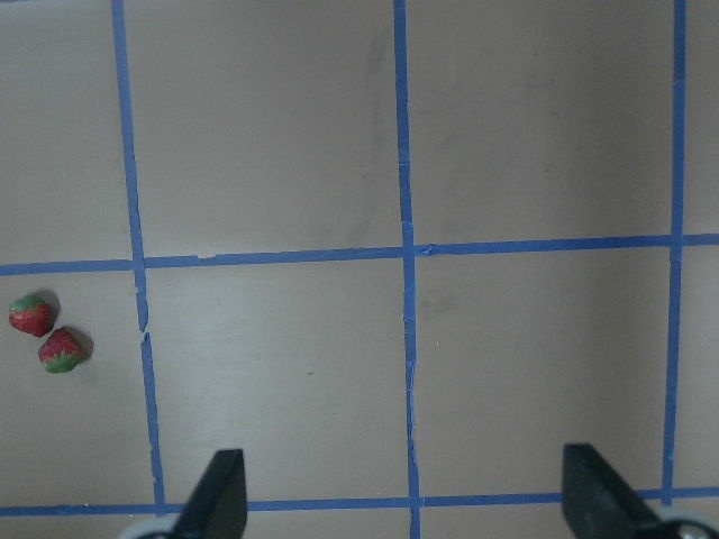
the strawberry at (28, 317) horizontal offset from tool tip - 30.5 cm left
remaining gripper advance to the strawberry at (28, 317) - 29.0 cm
